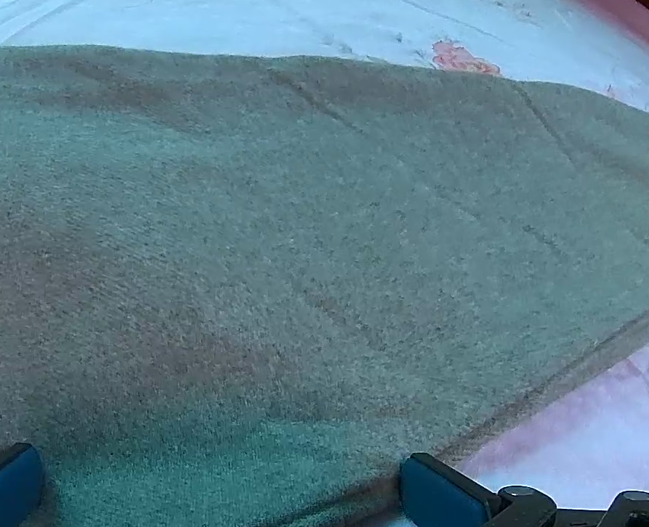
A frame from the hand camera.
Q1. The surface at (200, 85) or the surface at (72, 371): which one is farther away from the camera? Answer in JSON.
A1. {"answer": "surface at (200, 85)"}

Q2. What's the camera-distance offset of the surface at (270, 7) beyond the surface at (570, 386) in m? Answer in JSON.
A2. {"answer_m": 0.164}

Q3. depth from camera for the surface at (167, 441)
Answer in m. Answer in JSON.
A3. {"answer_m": 0.133}

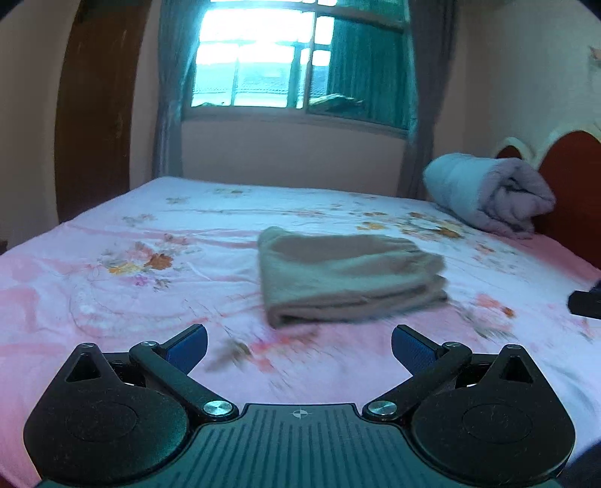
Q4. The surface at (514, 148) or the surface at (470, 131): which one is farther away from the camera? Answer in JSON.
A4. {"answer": "surface at (470, 131)"}

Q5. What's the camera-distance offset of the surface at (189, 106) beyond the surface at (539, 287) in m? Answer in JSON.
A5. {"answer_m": 1.080}

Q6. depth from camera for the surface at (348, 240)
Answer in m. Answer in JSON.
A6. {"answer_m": 0.521}

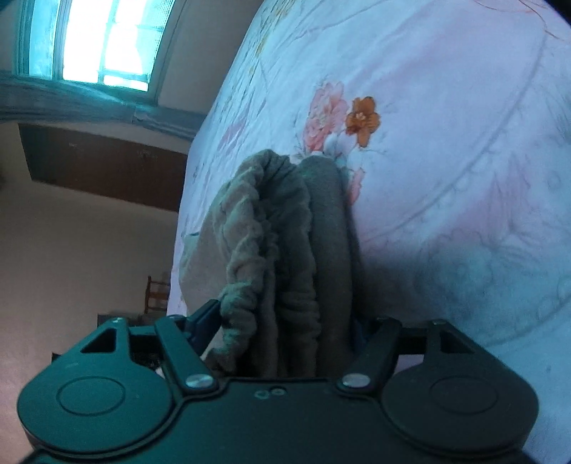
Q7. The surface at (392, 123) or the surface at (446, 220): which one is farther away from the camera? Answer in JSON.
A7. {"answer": "surface at (392, 123)"}

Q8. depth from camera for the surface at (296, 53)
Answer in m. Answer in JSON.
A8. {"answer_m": 0.258}

